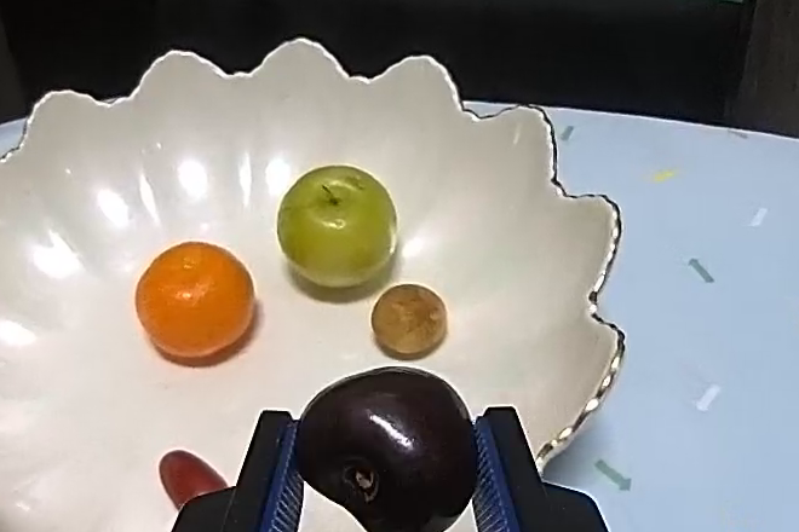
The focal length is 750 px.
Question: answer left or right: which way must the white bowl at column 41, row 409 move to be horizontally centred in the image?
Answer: right

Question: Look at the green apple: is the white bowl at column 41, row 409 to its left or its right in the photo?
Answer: left

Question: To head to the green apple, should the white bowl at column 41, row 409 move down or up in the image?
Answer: up

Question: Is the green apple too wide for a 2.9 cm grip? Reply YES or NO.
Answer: YES

